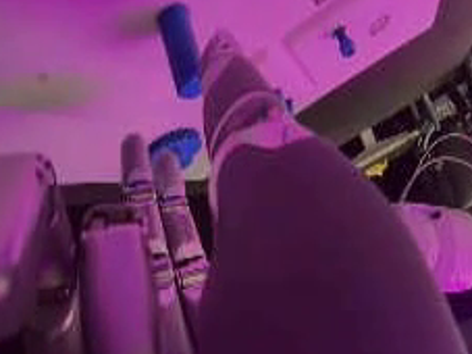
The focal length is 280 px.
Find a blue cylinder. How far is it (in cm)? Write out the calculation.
Position in the image: (173, 19)
Endpoints: (170, 7), (192, 95)
Size in the image = sqrt((192 - 170)**2 + (95 - 7)**2) = 91 px
True size ~ 4.2 cm
Distance from the camera = focal length * true size / size in the image = 280 * 4.2 / 91 = 12.9 cm
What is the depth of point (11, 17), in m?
0.088
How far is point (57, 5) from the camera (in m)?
0.098
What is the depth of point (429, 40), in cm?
32.4
